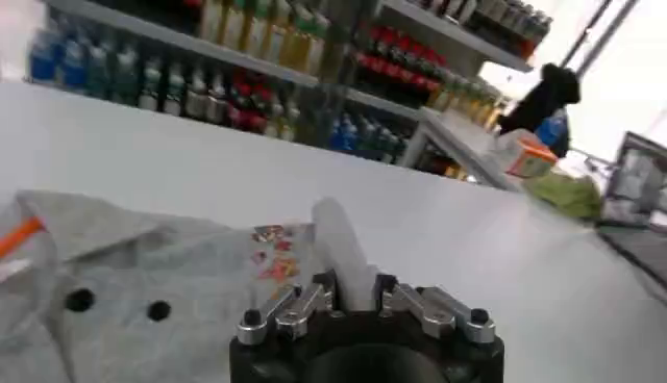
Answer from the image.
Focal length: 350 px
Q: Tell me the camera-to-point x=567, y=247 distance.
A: 0.692 metres
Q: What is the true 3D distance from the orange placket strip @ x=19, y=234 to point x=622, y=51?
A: 3.468 metres
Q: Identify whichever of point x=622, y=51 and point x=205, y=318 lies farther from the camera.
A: Point x=622, y=51
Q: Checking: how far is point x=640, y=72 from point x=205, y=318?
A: 3.543 metres
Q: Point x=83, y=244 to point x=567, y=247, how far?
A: 0.795 metres
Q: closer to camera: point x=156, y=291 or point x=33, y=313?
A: Point x=33, y=313
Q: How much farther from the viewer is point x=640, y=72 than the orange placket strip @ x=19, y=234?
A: 2.360 metres
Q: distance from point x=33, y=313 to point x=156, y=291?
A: 0.070 metres
